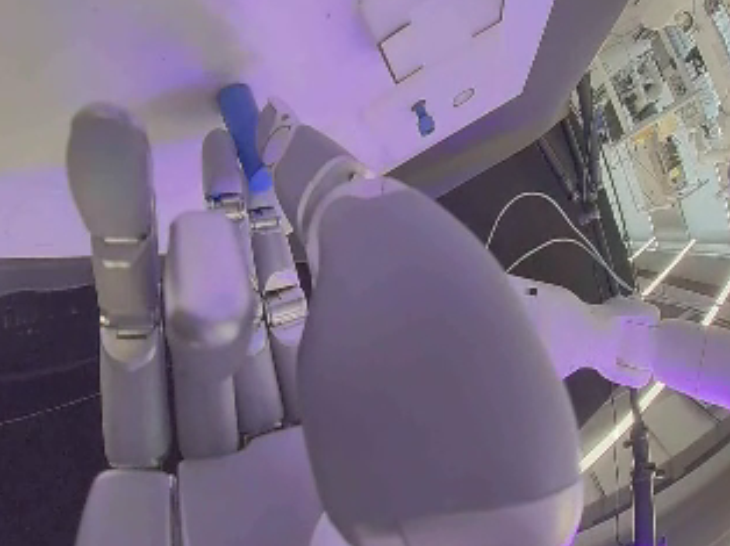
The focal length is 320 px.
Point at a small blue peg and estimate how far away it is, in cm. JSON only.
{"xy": [240, 124], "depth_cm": 12.8}
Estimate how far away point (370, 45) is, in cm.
16.1
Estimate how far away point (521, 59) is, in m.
0.244
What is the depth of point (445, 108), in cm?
26.7
